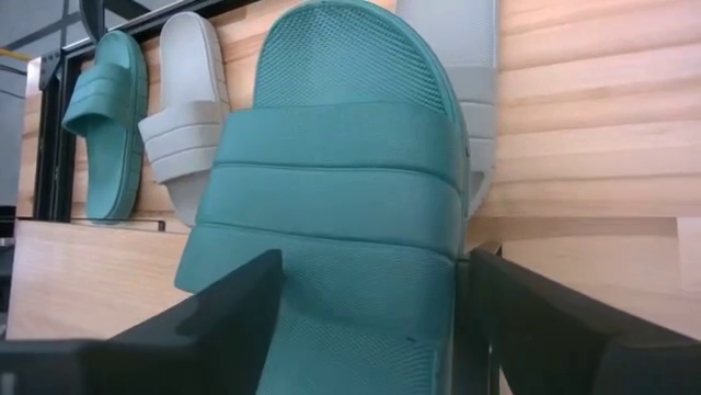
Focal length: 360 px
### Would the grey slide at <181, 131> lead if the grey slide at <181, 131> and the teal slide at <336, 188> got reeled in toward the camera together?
no

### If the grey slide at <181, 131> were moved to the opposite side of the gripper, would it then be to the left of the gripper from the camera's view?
no

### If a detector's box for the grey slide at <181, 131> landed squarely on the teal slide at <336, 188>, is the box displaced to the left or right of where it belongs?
right

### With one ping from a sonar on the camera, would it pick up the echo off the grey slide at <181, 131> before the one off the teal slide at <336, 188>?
no

